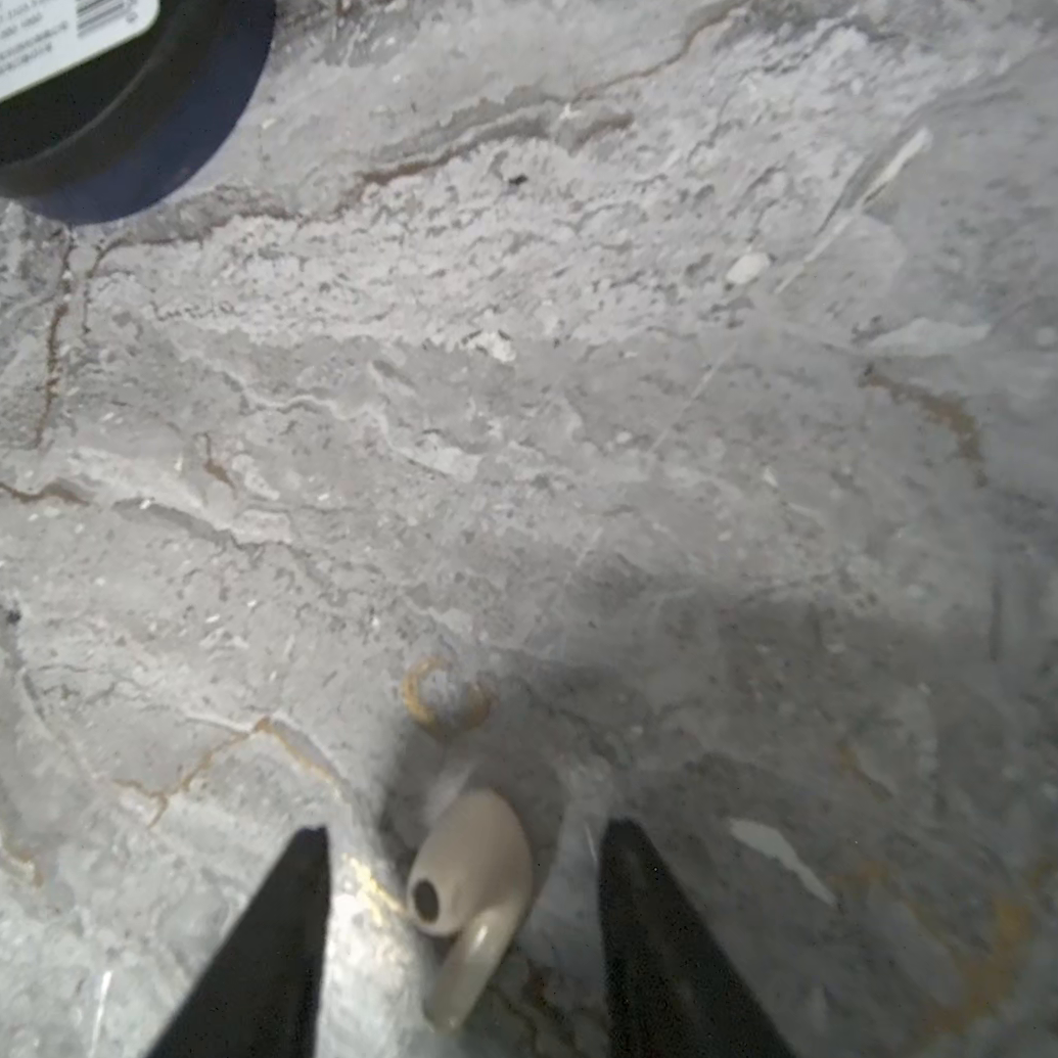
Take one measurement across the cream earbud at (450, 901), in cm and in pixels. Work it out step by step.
True size: about 1.6 cm
Edge pixels: (409, 879), (513, 935)
Size in the image = sqrt((513 - 409)^2 + (935 - 879)^2) = 118 px
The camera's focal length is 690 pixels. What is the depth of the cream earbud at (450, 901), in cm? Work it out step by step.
Distance = focal length * true size / size in the image = 690 * 1.6 / 118 = 9.4 cm
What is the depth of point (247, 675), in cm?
11.9
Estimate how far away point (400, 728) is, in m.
0.11
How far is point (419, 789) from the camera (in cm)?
10.7
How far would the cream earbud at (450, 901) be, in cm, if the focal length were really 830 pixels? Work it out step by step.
Distance = focal length * true size / size in the image = 830 * 1.6 / 118 = 11.3 cm
